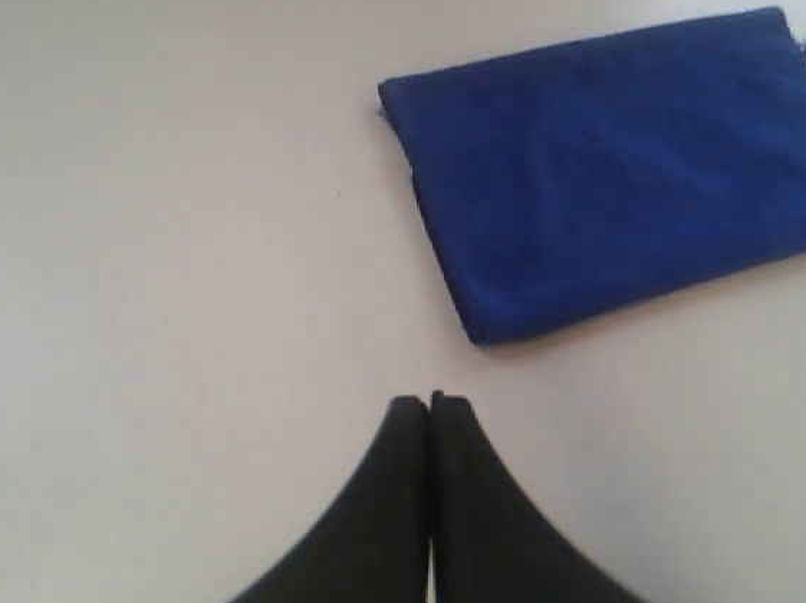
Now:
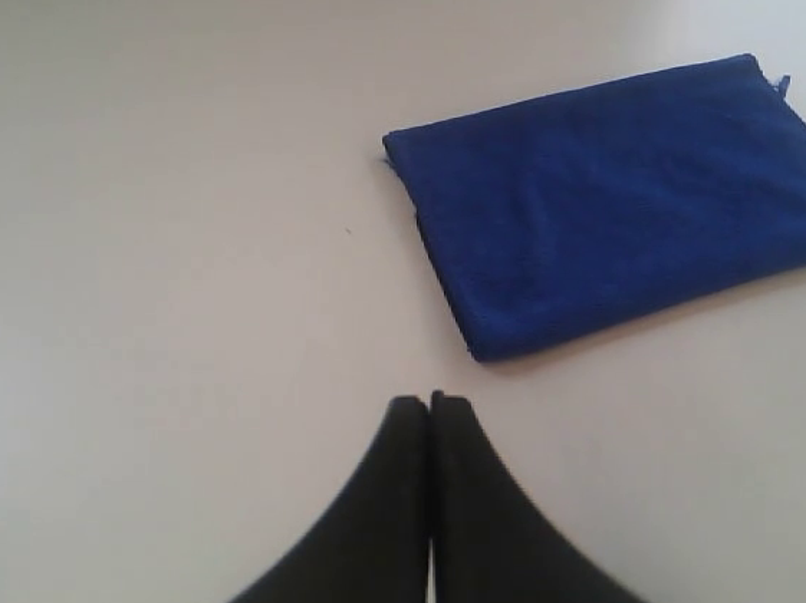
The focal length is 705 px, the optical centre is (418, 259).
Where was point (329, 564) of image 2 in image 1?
on the gripper
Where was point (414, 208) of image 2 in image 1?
[410, 170]
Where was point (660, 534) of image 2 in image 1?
[658, 535]
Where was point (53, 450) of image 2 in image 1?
[16, 431]
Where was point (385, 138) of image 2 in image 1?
[381, 87]
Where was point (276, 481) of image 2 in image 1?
[259, 471]
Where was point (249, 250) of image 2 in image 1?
[230, 211]
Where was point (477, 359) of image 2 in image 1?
[476, 343]
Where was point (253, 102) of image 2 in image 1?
[234, 37]
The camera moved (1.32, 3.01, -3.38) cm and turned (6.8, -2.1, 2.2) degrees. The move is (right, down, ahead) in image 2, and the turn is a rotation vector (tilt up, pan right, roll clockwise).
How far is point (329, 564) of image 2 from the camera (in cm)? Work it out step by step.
Match in image 1: it moves with the camera, so can't triangulate
Depth ≈ 7.0 cm
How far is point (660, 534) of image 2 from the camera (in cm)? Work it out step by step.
Match in image 1: (658, 535)
Lens distortion: small
With the camera's turn undone = (658, 535) rotated by (-6.8, 2.1, -2.2) degrees = (715, 631)
Disparity in y = 631 − 534 = 97 px
Pixels from centre = 631 − 259 = 372 px
Depth = (focal length × move down − pixels from centre × move ahead) ÷ disparity = (705 × 3.01 − 372 × (-3.38)) ÷ 97 = (2122.05 − (-1257.36)) ÷ 97 = 3379.41 ÷ 97 = 34.8 cm
